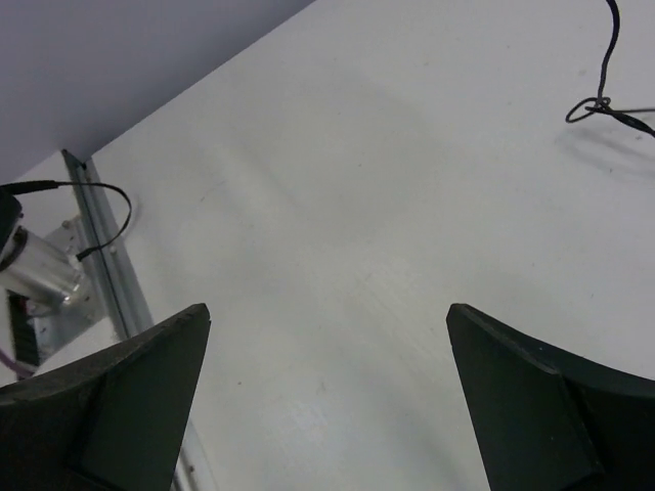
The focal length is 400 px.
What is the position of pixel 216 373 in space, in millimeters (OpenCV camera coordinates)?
(-109, 118, 377)

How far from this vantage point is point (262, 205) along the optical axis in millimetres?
474

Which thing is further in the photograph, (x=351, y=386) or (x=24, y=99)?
(x=24, y=99)

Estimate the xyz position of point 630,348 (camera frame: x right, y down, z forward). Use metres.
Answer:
(0.215, 0.072, 0.287)

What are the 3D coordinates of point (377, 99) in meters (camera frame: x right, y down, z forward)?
(0.057, -0.189, 0.510)

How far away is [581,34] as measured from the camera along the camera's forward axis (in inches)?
18.16

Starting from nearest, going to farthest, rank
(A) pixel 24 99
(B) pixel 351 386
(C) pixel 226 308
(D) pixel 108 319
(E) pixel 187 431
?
1. (B) pixel 351 386
2. (E) pixel 187 431
3. (C) pixel 226 308
4. (D) pixel 108 319
5. (A) pixel 24 99

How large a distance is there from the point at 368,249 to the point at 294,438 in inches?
7.19

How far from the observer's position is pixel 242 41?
0.710m

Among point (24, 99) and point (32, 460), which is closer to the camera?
point (32, 460)

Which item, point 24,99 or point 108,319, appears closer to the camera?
point 108,319

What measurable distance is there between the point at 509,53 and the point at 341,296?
0.361 m

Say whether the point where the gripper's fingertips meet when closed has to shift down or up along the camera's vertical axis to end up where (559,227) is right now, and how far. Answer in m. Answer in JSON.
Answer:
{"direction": "up", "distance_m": 0.041}

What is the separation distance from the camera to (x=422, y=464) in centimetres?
28.8

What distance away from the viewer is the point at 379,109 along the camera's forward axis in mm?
499

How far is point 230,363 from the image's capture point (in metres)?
0.378

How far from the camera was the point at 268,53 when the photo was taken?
2.128 ft

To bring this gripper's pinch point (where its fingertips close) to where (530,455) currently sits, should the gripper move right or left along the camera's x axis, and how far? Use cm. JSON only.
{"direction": "right", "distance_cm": 4.6}

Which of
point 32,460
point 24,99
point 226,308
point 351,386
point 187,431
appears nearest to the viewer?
point 32,460

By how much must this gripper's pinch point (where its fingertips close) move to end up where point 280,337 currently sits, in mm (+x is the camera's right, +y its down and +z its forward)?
(-46, 60, 229)

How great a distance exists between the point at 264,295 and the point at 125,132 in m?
0.441

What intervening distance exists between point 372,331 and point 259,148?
30.1 centimetres

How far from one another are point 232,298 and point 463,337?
32.1 centimetres

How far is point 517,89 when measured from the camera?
44.7cm

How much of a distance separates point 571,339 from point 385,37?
0.474 metres

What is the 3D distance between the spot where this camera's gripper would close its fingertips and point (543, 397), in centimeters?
8.1

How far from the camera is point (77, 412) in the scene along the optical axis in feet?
0.235
